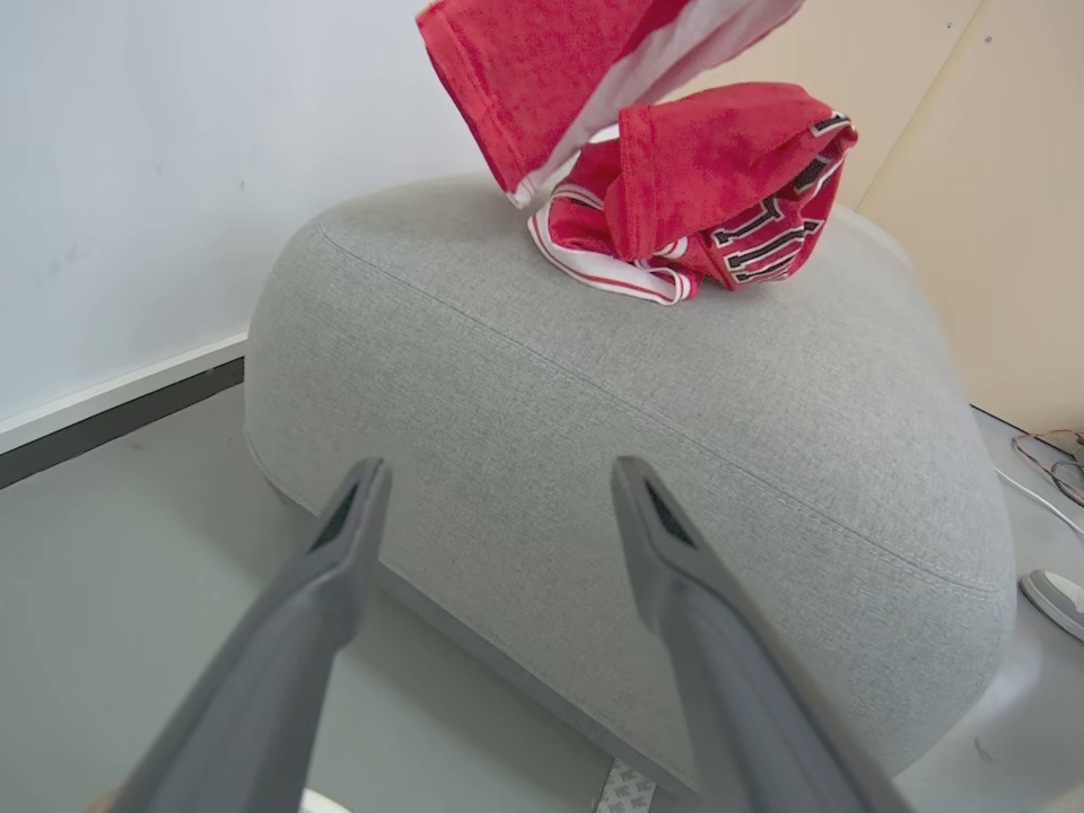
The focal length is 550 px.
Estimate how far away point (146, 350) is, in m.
0.579
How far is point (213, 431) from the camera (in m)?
0.645
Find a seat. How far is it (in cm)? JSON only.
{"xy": [622, 429], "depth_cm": 31.7}
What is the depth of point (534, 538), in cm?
34.7
